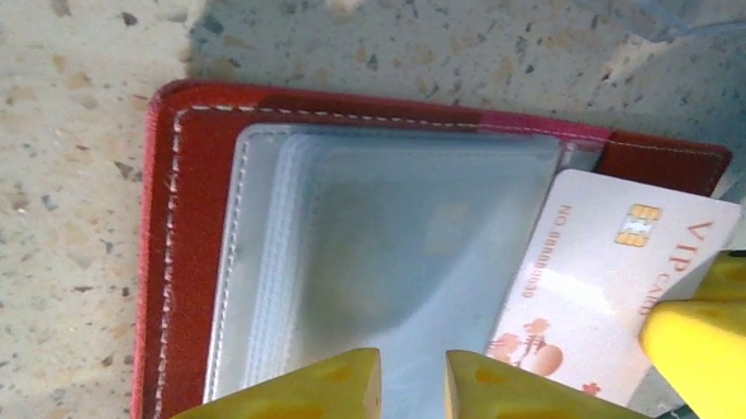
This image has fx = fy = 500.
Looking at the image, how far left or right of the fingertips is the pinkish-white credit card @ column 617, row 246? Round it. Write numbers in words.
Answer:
Right five centimetres.
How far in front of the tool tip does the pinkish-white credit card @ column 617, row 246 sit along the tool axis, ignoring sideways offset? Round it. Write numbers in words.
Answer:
Three centimetres.
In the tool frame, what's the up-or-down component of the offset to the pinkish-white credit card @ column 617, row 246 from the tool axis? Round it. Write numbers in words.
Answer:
Up one centimetre.
